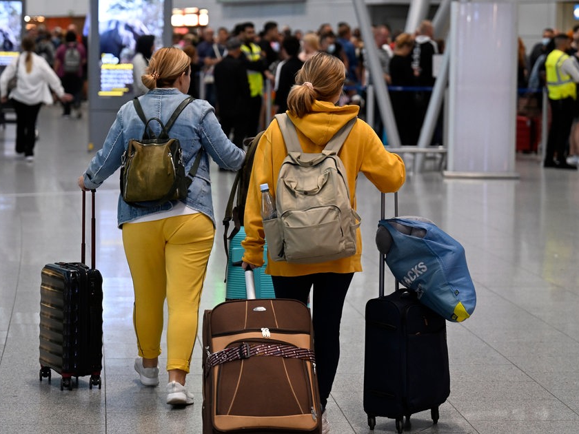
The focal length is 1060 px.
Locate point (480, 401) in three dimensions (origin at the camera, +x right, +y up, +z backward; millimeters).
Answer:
(816, -792, -4529)

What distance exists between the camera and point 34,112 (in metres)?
15.6

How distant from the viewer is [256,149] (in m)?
4.00

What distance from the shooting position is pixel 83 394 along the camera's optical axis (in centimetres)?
455

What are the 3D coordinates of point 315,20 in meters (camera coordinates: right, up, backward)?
(0.83, 6.30, -33.79)

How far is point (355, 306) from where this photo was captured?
253 inches

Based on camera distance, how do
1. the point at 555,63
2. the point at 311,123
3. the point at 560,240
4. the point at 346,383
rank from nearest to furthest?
the point at 311,123
the point at 346,383
the point at 560,240
the point at 555,63

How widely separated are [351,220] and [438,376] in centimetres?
79

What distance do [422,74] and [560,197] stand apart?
4.95 metres

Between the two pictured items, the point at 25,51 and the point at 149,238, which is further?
the point at 25,51

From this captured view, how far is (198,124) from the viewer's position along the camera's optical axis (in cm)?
433

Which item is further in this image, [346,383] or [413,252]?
[346,383]

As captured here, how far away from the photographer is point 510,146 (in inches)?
548

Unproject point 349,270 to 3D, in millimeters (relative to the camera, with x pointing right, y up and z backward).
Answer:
(221, -196, -3878)

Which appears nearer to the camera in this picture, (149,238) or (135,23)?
(149,238)

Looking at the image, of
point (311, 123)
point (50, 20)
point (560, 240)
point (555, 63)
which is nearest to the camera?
point (311, 123)

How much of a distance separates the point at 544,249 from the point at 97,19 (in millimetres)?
10456

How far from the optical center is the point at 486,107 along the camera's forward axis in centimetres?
1372

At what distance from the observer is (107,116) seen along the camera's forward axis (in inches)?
681

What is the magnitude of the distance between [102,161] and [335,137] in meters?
1.13

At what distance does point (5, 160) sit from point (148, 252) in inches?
466

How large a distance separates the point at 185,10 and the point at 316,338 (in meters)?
34.5

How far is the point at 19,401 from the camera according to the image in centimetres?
439
